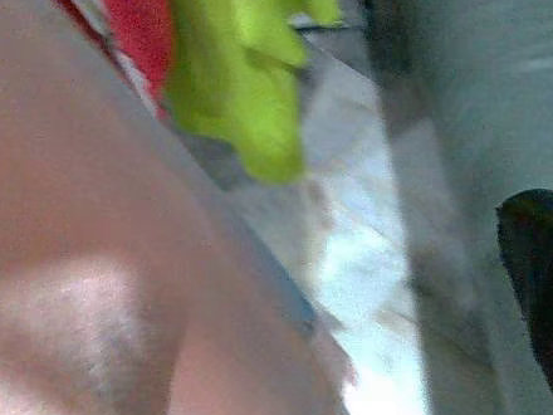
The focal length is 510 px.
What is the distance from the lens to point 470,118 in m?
0.434

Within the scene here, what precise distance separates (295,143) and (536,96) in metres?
0.358

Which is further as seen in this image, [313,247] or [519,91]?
[313,247]

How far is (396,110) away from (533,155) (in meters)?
0.557

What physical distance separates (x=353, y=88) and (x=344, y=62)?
7.4cm

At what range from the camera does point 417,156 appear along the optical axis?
869mm

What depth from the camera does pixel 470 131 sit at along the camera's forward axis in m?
0.431

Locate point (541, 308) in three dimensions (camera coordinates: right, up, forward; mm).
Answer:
(45, -17, 84)

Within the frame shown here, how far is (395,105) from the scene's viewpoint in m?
0.926

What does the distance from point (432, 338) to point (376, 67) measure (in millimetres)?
529

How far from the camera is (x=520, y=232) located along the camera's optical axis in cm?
9.1

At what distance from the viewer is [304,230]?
841 mm

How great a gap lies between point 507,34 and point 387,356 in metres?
0.482

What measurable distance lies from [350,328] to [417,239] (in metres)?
0.181

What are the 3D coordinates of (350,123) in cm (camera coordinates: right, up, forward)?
(13.5, 15.5, 92.1)

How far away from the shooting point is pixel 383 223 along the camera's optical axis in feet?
2.718

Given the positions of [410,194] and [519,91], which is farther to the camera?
[410,194]

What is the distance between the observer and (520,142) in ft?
1.285

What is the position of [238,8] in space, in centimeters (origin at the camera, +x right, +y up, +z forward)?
(-3.3, 17.1, 42.6)

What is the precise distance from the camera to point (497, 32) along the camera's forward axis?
1.462 feet
